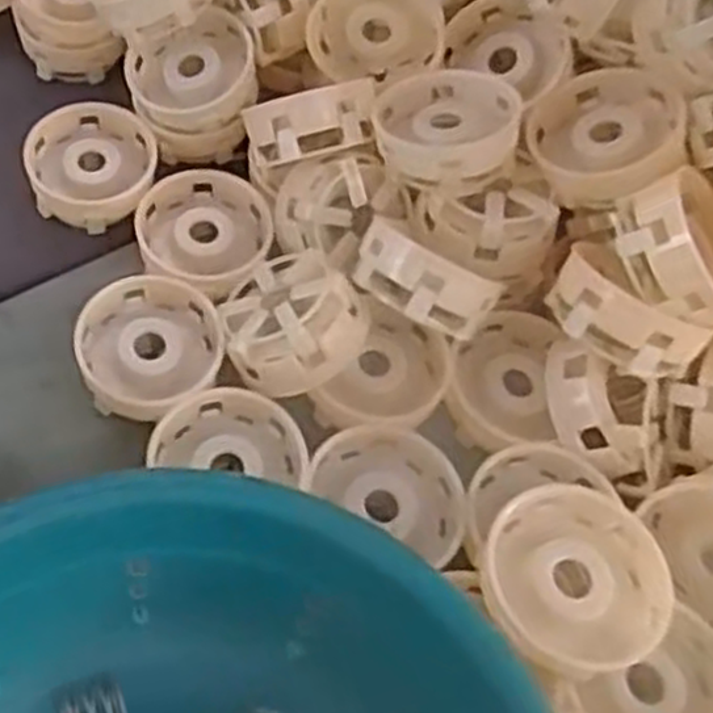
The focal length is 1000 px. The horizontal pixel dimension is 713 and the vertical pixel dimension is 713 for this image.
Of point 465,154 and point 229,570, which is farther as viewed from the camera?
point 465,154

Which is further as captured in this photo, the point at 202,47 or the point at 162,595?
the point at 202,47

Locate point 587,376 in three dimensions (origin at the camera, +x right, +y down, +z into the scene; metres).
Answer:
(0.099, 0.007, 0.460)

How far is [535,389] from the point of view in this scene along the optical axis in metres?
0.484

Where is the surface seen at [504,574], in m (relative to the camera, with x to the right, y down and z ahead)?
(0.056, 0.083, 0.416)

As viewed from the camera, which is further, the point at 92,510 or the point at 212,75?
the point at 212,75

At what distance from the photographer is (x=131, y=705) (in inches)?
15.98

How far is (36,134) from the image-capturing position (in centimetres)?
49.8

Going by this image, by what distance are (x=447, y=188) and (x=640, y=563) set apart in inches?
6.88

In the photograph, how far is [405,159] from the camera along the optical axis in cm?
45.3

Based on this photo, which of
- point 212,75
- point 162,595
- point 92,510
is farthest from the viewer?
point 212,75

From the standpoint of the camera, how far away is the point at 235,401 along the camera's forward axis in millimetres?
449

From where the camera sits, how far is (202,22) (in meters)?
0.500

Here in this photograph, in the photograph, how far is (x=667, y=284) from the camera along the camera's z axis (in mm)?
428

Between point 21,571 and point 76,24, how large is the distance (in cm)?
30.0

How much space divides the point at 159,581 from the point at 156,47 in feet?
0.908

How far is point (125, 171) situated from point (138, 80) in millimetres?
54

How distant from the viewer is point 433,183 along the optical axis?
46.1cm

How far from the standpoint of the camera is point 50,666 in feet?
1.277

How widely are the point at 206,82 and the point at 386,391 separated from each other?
18.2 cm

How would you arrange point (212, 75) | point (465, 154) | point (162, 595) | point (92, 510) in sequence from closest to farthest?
point (92, 510), point (162, 595), point (465, 154), point (212, 75)

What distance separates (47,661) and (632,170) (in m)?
0.315

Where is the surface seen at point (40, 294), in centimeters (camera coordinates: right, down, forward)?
(-15.8, -3.0, 48.2)
